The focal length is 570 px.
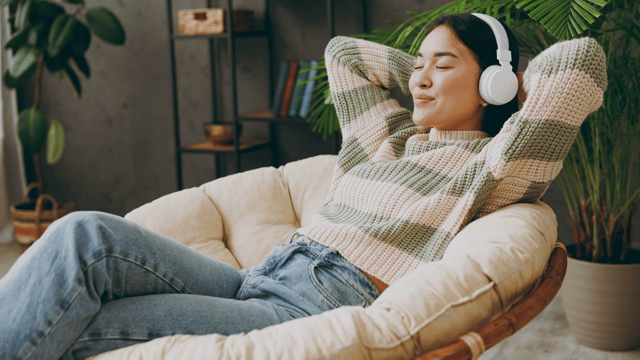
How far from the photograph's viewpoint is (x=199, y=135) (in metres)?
2.99

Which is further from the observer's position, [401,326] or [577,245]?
[577,245]

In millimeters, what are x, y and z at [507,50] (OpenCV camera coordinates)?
(395, -272, 1191)

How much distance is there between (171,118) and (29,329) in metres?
2.25

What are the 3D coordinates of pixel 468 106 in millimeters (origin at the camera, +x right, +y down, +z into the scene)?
(328, -163, 1251)

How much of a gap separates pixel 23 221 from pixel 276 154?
127 centimetres

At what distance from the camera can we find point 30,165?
3.22m

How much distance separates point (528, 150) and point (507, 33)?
13.0 inches

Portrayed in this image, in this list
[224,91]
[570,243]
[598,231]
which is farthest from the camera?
[224,91]

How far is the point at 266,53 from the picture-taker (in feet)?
8.98

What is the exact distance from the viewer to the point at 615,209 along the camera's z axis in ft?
5.58

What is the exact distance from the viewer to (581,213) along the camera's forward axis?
1811 mm

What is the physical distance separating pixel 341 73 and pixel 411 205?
489 mm

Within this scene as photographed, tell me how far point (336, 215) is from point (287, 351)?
0.52 m

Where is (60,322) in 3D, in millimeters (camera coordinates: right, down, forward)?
(-400, 220, 874)

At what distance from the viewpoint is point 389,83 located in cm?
150

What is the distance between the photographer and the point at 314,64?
7.63 feet

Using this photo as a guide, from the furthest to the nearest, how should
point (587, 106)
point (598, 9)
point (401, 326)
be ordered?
point (598, 9) → point (587, 106) → point (401, 326)

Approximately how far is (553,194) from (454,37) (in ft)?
4.39

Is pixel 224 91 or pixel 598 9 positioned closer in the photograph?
pixel 598 9

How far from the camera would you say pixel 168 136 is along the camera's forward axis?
3039 mm

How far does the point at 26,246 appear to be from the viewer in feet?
9.16

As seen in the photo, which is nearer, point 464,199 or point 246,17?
point 464,199
